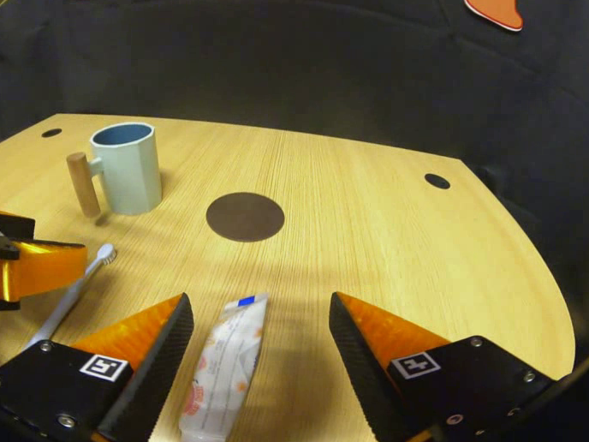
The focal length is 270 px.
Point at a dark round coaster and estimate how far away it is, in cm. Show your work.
Pixel: (244, 216)
Endpoints: (206, 217), (284, 217)
Span in the image = 284 - 206 = 78 px
Real span ≈ 8.7 cm
Depth = focal length · real span / span in the image = 270 · 8.7 / 78 = 30.1 cm
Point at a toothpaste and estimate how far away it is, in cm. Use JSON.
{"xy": [220, 373], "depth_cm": 13.0}
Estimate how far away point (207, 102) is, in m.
0.501
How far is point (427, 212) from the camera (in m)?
0.326
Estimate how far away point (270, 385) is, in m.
0.143
